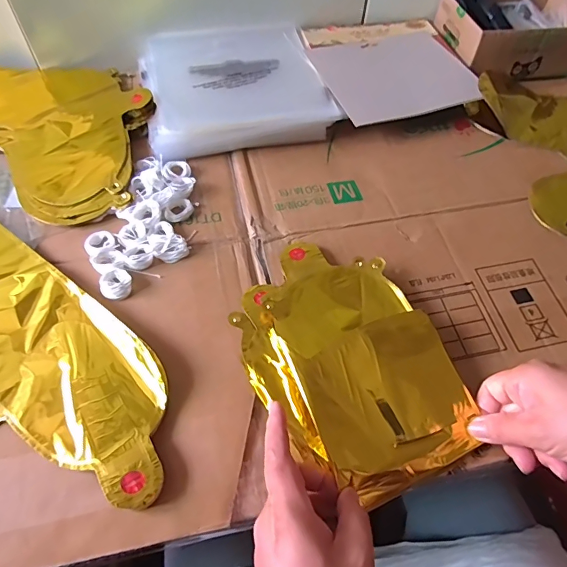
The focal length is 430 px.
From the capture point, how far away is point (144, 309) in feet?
1.279

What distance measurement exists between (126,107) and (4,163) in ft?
0.495

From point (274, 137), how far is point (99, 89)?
0.249 m

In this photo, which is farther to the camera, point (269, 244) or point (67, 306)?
point (269, 244)

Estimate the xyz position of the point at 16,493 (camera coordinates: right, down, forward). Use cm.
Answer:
(-19.1, 15.1, 30.8)

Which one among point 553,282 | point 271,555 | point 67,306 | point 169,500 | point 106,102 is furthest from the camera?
point 106,102

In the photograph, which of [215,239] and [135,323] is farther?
[215,239]

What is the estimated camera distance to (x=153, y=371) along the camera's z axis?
0.342m

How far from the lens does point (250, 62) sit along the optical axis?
572mm

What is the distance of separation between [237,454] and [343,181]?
1.031 ft

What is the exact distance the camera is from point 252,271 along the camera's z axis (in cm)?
42.0

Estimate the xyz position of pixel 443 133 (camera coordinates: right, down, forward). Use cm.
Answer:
(20.5, -19.2, 54.9)

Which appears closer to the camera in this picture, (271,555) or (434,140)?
(271,555)

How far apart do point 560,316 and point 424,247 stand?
141 millimetres

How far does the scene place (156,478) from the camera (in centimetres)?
30.7

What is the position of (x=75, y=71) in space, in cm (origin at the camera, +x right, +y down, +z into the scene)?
(-28.4, -28.9, 58.7)

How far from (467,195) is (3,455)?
503mm

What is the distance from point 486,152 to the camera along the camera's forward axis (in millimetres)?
524

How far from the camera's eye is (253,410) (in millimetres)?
348

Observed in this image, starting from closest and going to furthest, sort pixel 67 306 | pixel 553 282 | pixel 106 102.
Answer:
pixel 67 306 < pixel 553 282 < pixel 106 102

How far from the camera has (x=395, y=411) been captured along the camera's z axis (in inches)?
13.17

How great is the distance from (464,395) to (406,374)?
1.96 inches

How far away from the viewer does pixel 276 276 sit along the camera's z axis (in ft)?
1.369
